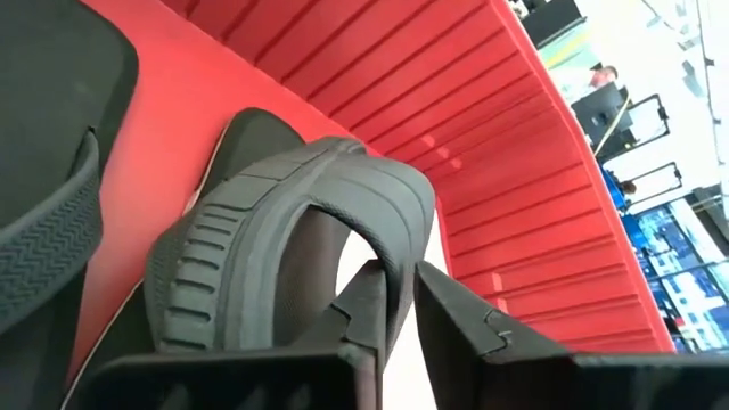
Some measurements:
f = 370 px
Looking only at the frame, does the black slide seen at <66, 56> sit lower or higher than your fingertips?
In the frame, the black slide seen at <66, 56> appears higher than the fingertips.

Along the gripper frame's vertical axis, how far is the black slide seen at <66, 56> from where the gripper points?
The gripper should go 0.066 meters up.

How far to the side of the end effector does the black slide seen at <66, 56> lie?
About 0.178 meters to the left.

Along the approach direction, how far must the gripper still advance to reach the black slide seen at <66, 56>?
That'd be 0.123 meters.

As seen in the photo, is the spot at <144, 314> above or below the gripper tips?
In the photo, the spot at <144, 314> is below the gripper tips.

